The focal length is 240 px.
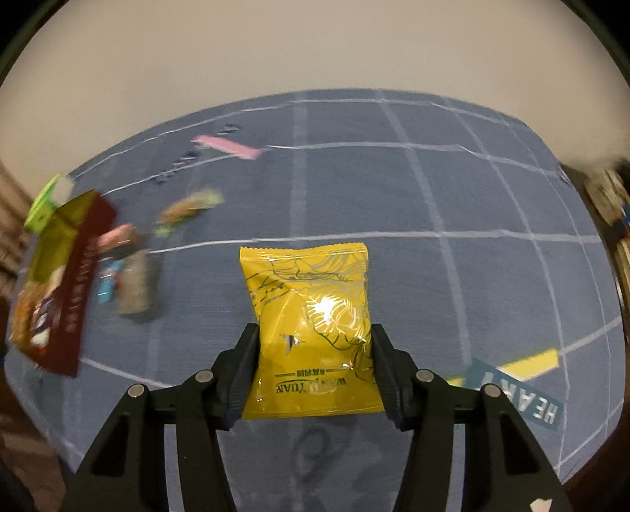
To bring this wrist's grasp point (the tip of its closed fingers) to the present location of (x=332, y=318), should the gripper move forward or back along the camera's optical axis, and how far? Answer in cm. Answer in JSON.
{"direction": "back", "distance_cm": 2.2}

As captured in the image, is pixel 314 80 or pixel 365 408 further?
pixel 314 80

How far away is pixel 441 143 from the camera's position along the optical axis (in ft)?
0.801

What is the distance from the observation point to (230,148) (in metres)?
0.266

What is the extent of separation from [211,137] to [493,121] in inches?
18.37

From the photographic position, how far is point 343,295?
113mm

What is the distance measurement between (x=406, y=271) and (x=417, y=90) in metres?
0.352

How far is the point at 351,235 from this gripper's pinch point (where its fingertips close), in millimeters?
96

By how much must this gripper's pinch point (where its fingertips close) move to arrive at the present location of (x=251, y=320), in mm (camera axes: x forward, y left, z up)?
(42, 47, -2)

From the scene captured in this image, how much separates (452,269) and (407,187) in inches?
3.58

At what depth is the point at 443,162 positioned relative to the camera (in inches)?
9.00

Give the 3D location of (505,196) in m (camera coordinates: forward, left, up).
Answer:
(0.204, -0.218, 0.081)

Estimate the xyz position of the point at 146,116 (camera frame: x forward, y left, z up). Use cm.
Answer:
(32.6, 33.5, 30.2)

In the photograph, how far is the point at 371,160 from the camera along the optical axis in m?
0.234

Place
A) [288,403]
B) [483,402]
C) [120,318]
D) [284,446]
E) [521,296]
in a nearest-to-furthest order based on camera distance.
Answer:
[483,402] < [288,403] < [284,446] < [521,296] < [120,318]

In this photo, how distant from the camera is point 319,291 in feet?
0.372

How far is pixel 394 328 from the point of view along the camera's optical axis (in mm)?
160

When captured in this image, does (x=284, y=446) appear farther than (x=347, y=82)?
No

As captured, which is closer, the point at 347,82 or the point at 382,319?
the point at 382,319

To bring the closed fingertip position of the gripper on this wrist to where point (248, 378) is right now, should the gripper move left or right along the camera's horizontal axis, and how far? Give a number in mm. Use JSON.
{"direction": "left", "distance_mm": 28}

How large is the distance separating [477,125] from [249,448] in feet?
1.568

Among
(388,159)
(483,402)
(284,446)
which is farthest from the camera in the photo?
(388,159)

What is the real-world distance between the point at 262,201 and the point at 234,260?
0.064m

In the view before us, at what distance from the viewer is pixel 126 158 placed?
0.312 meters

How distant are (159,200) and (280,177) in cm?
15.3

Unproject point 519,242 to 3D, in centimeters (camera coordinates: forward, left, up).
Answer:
(17.8, -20.7, 2.5)

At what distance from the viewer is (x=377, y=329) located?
0.350 feet
